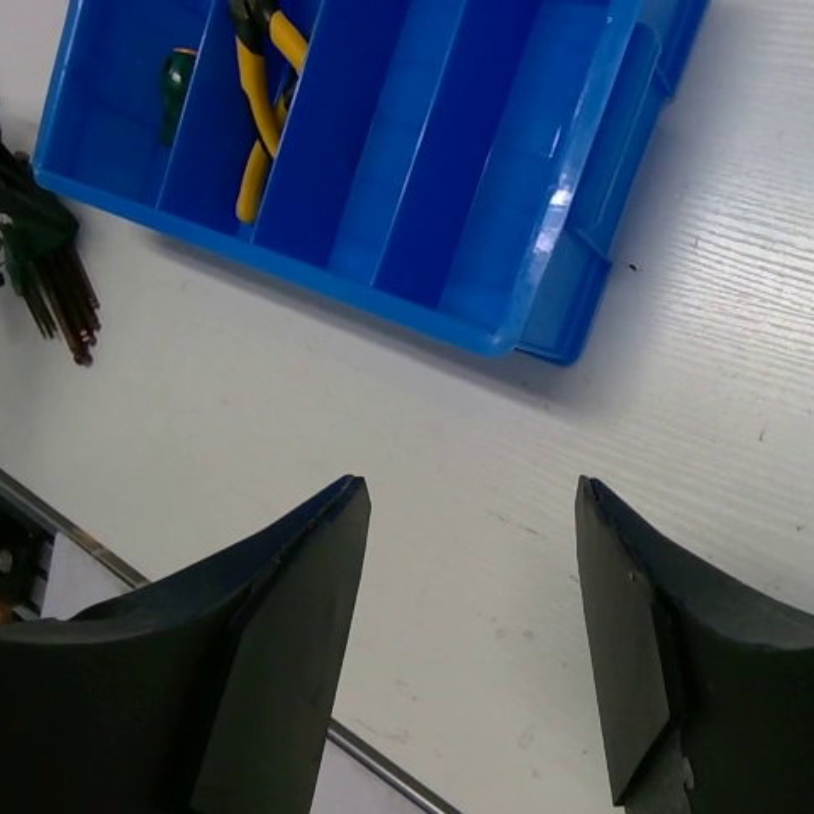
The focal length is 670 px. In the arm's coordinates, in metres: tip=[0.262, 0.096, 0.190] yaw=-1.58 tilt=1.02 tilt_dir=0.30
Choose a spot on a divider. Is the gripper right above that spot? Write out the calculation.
Divider: pixel (356, 33)
Where the gripper would land: (657, 476)
Gap right in the image ≈ -0.146 m
Gap up in the image ≈ 0.233 m
Image right, in the arm's axes = (cos(yaw), sin(yaw)) = (cos(-1.58), sin(-1.58)) = (-0.009, -1.000)
Image up, in the arm's axes = (-sin(yaw), cos(yaw)) = (1.000, -0.009)
Move = gap right × image right + gap up × image up = -0.146 × (-0.009, -1.000) + 0.233 × (1.000, -0.009) = (0.234, 0.144) m
Target = tip + move = (0.262, 0.096) + (0.234, 0.144) = (0.496, 0.240) m
Distance to move = √(0.234² + 0.144²) = 0.275 m
Lined up (within 0.02 m)? 0.275 ≥ 0.02, so no
